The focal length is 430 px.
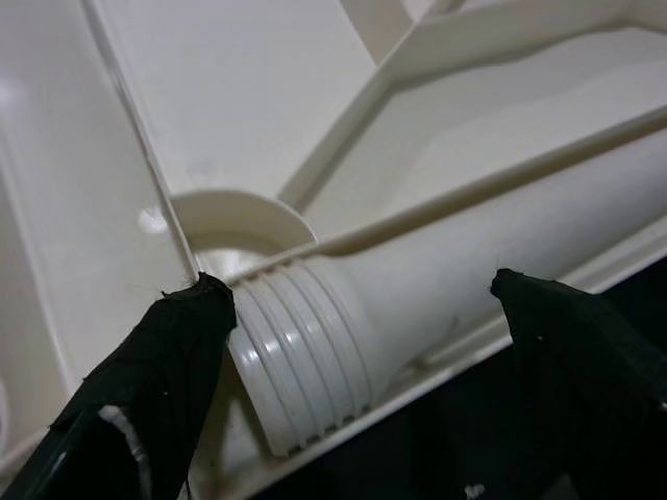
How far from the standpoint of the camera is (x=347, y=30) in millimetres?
210

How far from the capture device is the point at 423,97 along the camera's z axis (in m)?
0.209

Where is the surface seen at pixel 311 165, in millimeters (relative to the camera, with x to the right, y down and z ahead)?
(-11, -35, 184)

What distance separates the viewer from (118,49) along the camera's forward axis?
19.0 centimetres

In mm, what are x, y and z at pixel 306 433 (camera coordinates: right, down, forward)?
(-8, 48, 108)

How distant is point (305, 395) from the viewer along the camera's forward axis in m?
0.104

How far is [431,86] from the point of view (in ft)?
0.695

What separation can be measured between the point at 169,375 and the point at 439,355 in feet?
0.347

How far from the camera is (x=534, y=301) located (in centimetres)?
8.9

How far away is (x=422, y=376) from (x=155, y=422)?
0.100m

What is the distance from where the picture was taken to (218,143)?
181 millimetres

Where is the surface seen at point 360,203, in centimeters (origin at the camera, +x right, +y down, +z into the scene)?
(1.0, -1.8, 18.3)

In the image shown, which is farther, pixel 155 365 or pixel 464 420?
pixel 464 420

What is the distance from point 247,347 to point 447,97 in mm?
164

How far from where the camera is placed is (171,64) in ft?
0.628

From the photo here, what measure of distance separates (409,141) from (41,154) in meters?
0.155

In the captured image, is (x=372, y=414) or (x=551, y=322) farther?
(x=372, y=414)

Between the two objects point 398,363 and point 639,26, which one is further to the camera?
point 639,26

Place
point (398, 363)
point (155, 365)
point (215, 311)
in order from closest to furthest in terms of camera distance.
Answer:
point (155, 365) → point (215, 311) → point (398, 363)

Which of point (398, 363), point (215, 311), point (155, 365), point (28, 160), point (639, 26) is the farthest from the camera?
point (639, 26)

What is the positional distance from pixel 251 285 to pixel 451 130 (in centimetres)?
13.4

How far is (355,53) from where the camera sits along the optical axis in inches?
8.10

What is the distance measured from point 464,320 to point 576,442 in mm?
65
